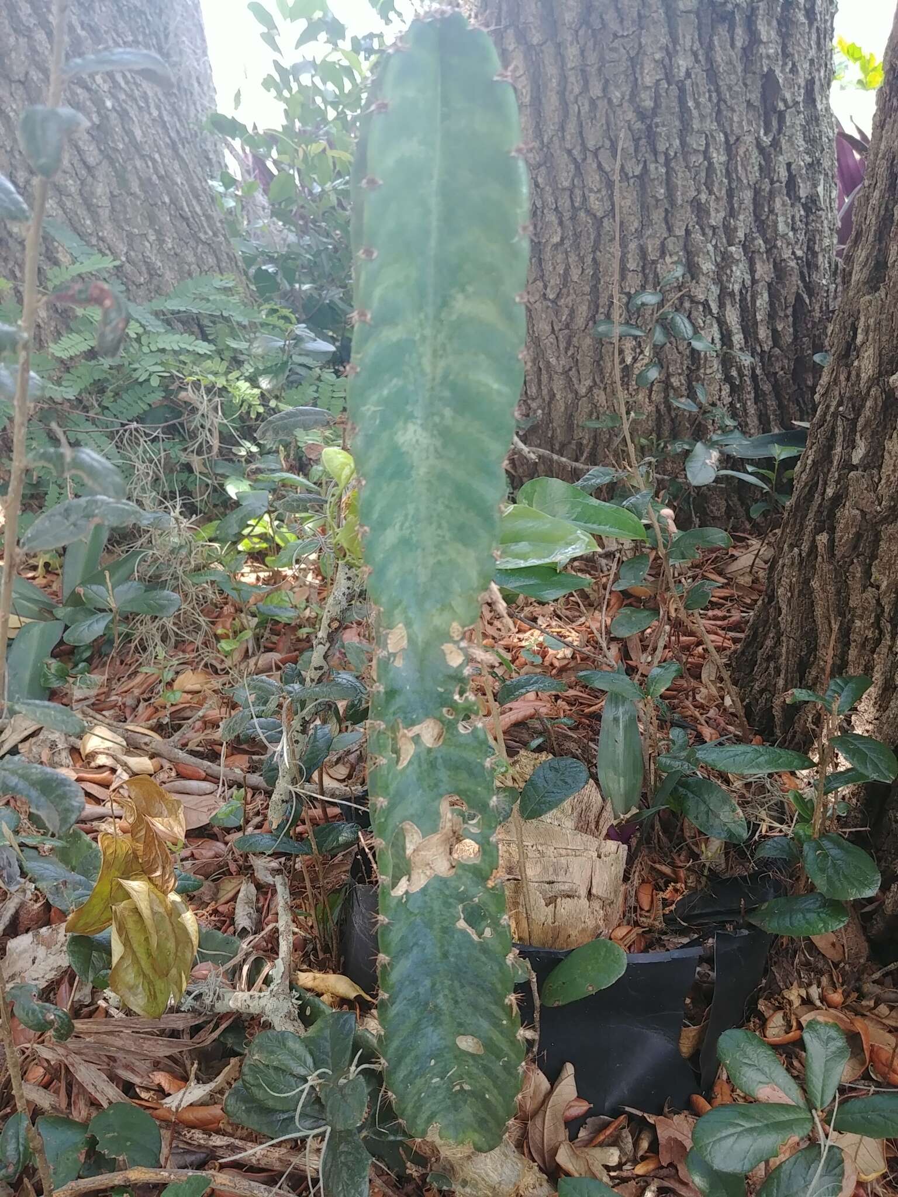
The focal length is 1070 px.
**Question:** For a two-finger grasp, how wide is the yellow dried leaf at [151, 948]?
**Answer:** 4.4 cm

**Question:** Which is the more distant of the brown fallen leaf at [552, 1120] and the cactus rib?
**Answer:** The brown fallen leaf

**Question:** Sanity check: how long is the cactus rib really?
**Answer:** 53.1 cm

